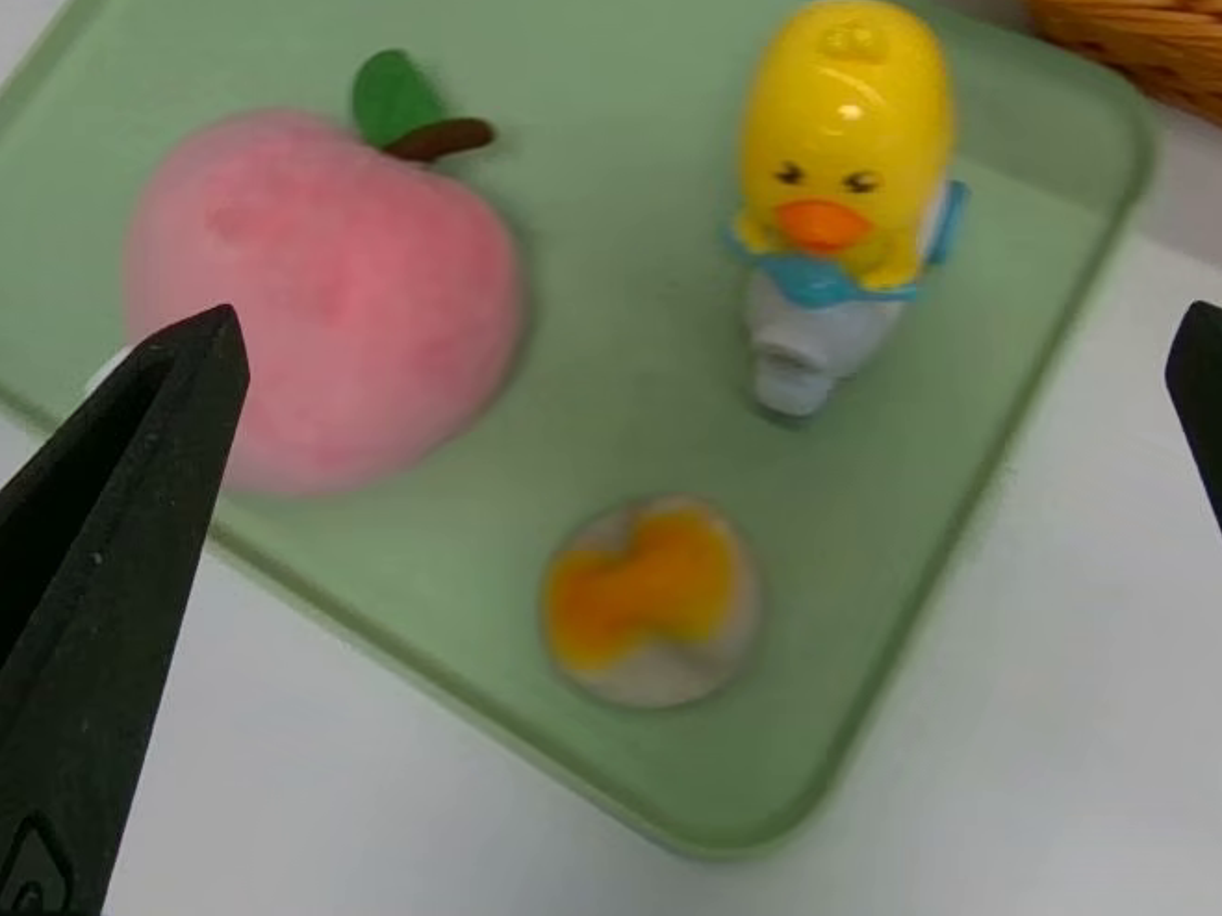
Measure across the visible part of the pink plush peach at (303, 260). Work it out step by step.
True size ≈ 11.0 cm
Endpoints: (213, 127), (431, 449)
Size in pixels = √((431 - 213)² + (449 - 127)²) = 389 px
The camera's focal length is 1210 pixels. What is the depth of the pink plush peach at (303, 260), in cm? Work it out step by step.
Depth = focal length × true size / size in pixels = 1210 × 11.0 / 389 = 34.2 cm
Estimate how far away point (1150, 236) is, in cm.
37.3
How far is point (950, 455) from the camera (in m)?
0.357
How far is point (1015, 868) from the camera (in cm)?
31.8
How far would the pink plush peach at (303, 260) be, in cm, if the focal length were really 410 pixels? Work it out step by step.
Depth = focal length × true size / size in pixels = 410 × 11.0 / 389 = 11.6 cm
